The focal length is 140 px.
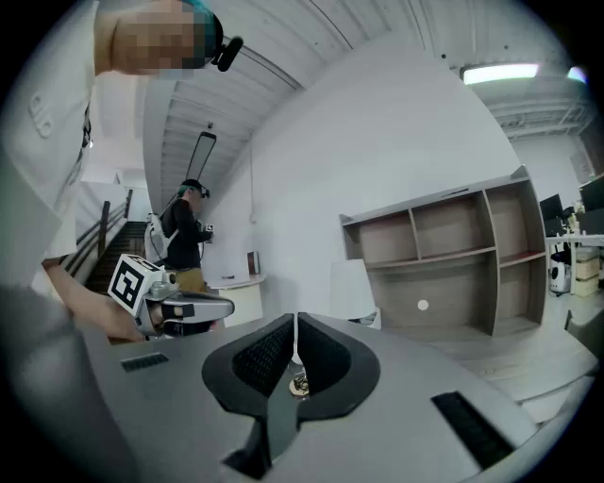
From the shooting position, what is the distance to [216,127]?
1.497 m

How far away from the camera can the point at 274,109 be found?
4.728 feet

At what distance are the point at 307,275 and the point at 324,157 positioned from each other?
87.3 cm

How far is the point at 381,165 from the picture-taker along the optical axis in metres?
0.676

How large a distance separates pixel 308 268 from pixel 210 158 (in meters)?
2.463

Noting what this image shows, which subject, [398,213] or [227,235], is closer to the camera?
[398,213]

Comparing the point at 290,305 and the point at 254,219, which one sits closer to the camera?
the point at 290,305

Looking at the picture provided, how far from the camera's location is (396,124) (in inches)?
23.36

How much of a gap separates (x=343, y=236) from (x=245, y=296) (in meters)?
0.759

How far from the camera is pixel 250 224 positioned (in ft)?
5.177

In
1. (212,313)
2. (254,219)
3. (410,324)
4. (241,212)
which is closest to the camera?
(212,313)

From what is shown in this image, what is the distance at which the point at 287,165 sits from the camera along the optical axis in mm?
1203

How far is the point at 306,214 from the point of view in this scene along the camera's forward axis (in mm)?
1031

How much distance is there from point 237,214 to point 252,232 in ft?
1.730

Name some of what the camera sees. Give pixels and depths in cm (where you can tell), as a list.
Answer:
- lamp [351, 288]: 41.8 cm
- person [184, 237]

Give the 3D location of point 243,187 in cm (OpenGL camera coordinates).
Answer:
(-77.5, 73.3, -178.8)

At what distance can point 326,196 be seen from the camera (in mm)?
921

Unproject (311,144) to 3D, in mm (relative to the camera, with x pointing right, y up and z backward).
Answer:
(94, 780, -1020)
